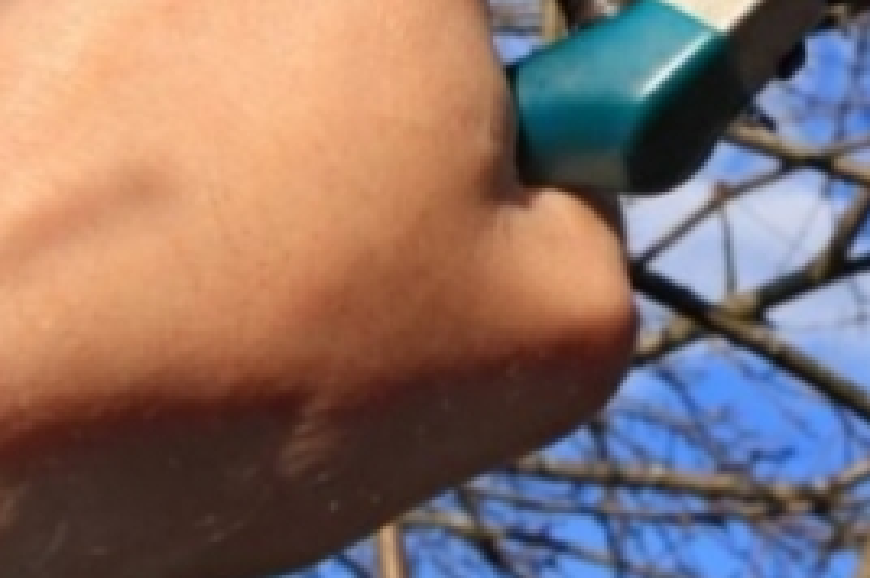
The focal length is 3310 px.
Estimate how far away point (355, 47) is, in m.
0.451
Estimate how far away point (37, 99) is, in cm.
44.1
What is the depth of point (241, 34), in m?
0.450
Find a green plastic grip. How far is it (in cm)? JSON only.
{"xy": [628, 102], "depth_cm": 49.7}
